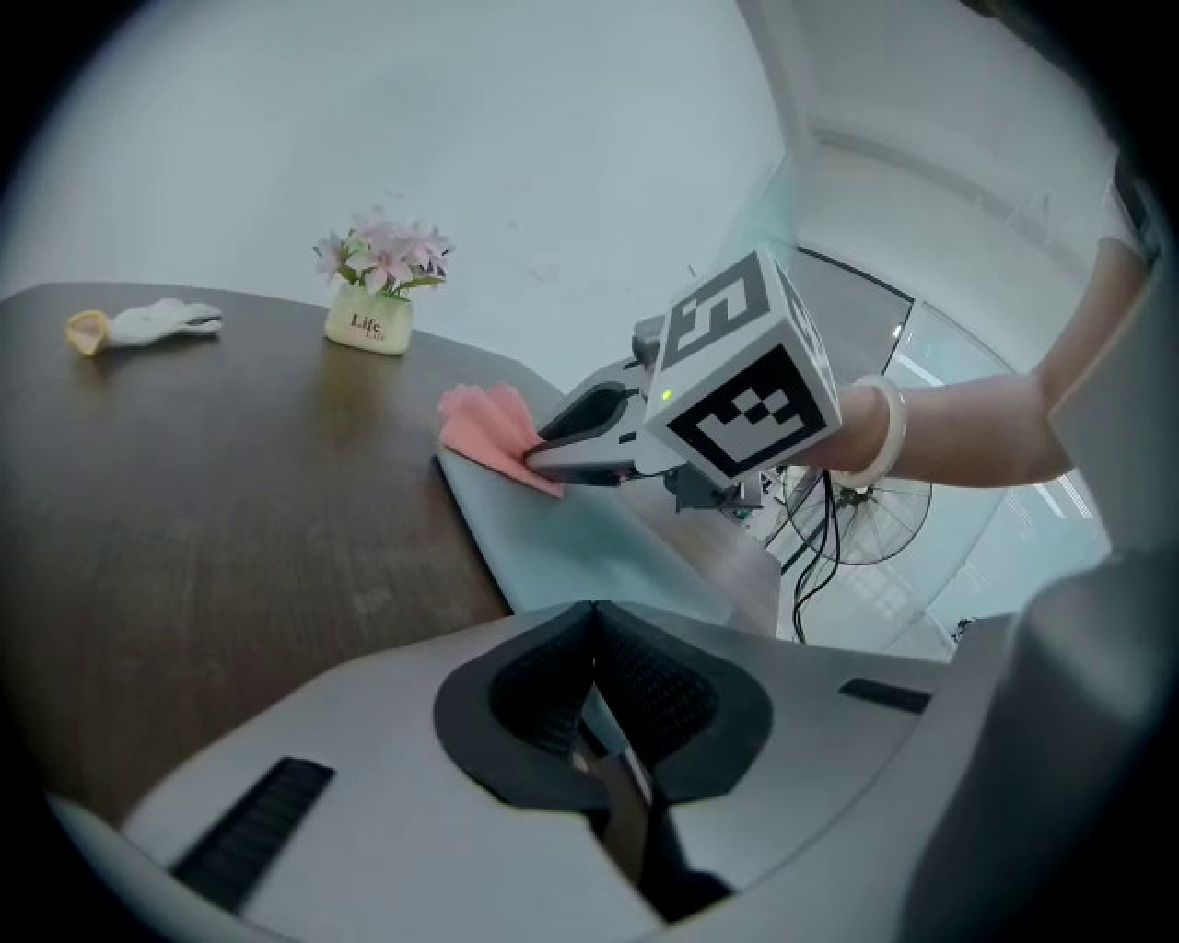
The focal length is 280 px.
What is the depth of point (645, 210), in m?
0.758
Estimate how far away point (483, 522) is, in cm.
15.7
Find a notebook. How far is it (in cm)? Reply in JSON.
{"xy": [571, 544], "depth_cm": 17.6}
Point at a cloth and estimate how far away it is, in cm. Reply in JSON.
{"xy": [485, 426], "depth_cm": 19.6}
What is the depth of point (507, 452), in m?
0.207
